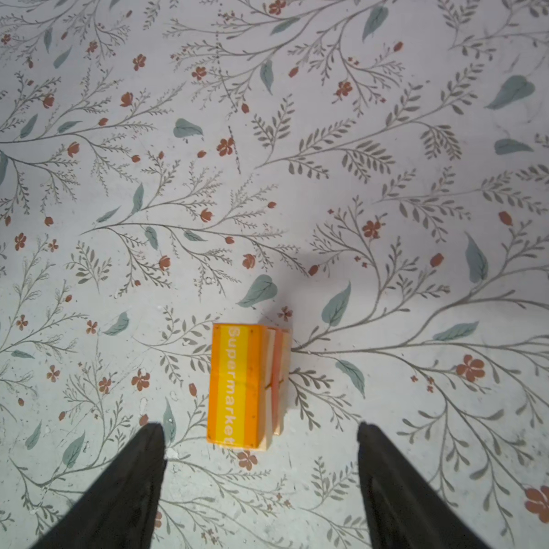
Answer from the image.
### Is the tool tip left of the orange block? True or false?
false

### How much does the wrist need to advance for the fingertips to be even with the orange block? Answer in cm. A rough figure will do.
6 cm

